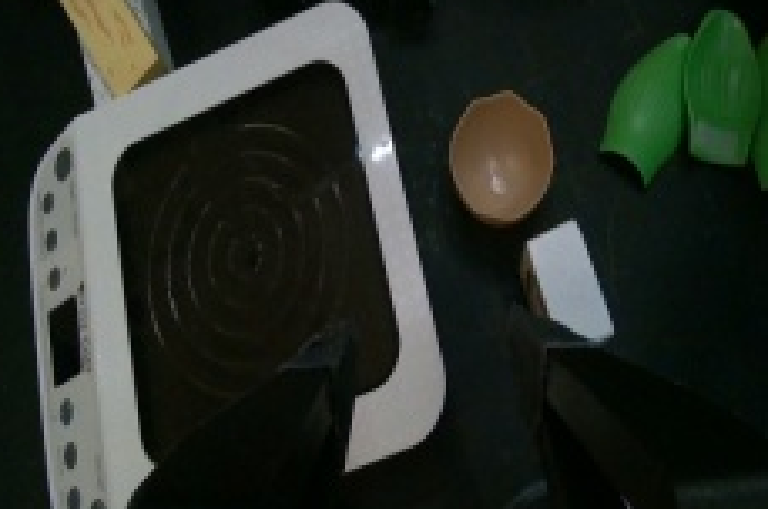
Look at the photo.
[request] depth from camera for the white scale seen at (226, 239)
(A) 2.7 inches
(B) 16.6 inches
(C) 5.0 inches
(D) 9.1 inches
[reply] D
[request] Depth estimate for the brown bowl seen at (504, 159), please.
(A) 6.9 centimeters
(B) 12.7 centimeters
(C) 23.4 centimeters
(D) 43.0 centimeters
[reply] C
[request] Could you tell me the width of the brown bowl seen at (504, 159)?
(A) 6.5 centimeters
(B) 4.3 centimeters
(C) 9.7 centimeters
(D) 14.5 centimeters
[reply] B
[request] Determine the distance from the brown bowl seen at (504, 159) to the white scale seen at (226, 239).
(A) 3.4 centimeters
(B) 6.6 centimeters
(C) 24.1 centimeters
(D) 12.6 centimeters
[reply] D
